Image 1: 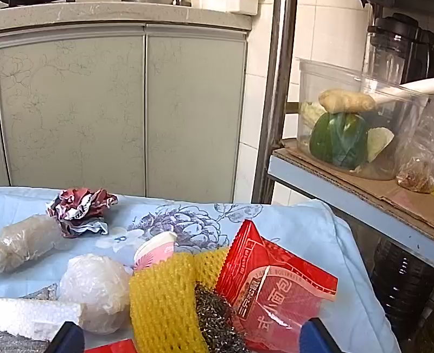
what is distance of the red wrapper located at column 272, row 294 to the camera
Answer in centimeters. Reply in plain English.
The red wrapper located at column 272, row 294 sits about 21.5 cm away.
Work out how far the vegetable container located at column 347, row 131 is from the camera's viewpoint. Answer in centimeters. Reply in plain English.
47.6 cm or so.
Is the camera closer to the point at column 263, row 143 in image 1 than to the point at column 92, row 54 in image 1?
Yes
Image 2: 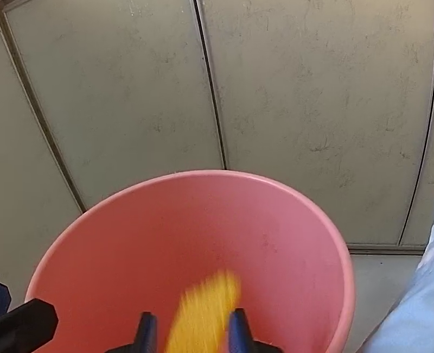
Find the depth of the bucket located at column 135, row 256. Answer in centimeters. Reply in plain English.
It's roughly 30.0 cm from the lens.
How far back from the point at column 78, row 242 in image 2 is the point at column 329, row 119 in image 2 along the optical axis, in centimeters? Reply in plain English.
Close to 31.6 cm.
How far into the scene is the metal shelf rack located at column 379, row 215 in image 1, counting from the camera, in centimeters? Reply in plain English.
42.7 cm or so.
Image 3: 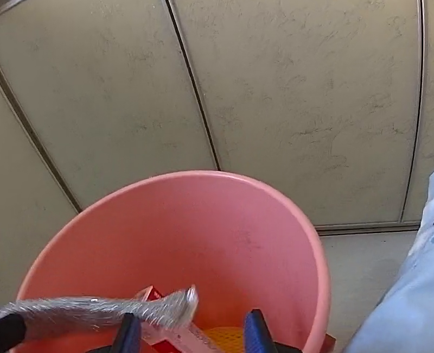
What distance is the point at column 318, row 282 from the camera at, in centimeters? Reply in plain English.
Estimated at 17.3 cm.
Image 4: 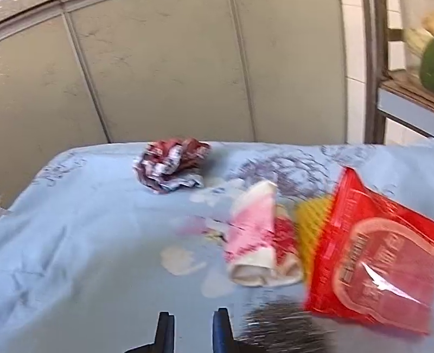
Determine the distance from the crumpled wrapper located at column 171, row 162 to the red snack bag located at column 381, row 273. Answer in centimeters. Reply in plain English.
approx 21.4 cm
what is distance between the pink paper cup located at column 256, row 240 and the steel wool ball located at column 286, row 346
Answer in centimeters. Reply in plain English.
My estimate is 7.2 cm.
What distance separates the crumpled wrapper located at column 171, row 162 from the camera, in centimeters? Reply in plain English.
Roughly 31.6 cm from the viewpoint.
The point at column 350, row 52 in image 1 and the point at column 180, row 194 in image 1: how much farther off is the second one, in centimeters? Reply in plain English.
It's 30.7 cm deeper.
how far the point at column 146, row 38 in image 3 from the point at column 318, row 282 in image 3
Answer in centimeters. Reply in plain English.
Best guess: 48.1 cm.
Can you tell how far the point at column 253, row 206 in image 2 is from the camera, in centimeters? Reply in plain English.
Around 28.6 cm.
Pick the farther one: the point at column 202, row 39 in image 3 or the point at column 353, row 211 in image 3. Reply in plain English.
The point at column 353, row 211 in image 3 is the more distant one.
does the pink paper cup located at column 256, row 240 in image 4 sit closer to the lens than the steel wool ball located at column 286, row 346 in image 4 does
No
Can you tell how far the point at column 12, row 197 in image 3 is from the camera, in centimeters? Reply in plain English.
58.7 cm.
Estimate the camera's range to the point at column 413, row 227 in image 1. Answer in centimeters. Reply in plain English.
Somewhere near 38.8 cm.
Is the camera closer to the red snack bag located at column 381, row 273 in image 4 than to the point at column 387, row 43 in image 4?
Yes
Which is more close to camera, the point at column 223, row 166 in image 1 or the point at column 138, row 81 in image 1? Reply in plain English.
The nearer one is the point at column 138, row 81 in image 1.
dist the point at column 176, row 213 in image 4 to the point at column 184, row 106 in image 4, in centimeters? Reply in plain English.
They're about 58.9 cm apart.
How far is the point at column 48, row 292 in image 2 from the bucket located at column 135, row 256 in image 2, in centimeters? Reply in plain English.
Estimated: 9.9 cm.
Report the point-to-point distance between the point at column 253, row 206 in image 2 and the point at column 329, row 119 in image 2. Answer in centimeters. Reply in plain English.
I'd say 35.6 cm.
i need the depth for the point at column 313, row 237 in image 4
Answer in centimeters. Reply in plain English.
It's 22.6 cm away.
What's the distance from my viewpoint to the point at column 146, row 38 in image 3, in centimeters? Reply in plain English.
Somewhere near 51.6 cm.
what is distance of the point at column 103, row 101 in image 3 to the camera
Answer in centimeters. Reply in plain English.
Maybe 60.2 cm.
